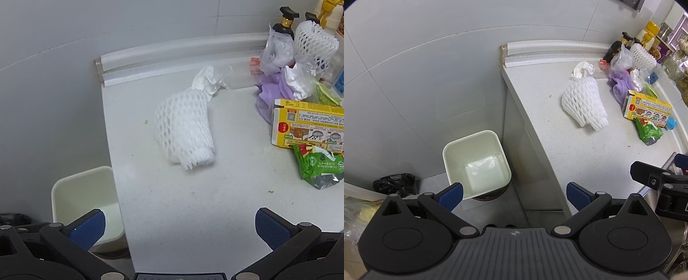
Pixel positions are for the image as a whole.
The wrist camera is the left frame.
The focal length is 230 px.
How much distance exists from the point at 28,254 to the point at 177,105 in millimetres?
307

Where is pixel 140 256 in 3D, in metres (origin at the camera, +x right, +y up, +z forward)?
(-0.042, -0.152, 0.274)

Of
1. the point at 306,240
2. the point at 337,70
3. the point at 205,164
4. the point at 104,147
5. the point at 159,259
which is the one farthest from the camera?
the point at 104,147

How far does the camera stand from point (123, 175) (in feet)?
1.14

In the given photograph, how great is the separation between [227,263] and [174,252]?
0.07 meters

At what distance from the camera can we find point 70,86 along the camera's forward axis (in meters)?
0.47

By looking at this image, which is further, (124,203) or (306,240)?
(124,203)

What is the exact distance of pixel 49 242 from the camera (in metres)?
0.07

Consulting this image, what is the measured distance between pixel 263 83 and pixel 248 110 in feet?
0.26

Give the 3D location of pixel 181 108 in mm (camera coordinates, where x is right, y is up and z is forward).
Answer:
(14, 47, 344)

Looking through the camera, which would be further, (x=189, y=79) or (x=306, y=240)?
(x=189, y=79)

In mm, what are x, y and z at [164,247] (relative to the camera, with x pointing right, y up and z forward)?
(-11, -140, 281)

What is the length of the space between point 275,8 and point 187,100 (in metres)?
0.34

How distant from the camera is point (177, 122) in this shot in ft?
1.10

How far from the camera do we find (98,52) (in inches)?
17.19

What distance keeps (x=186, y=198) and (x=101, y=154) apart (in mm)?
428

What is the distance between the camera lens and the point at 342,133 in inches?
12.34

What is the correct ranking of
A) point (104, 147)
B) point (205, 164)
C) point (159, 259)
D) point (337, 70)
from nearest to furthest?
1. point (159, 259)
2. point (205, 164)
3. point (337, 70)
4. point (104, 147)

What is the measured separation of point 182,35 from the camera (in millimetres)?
462

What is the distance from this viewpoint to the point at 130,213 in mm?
312

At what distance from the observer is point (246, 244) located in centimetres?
27.9

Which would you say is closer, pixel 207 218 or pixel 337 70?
pixel 207 218

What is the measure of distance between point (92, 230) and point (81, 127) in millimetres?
517
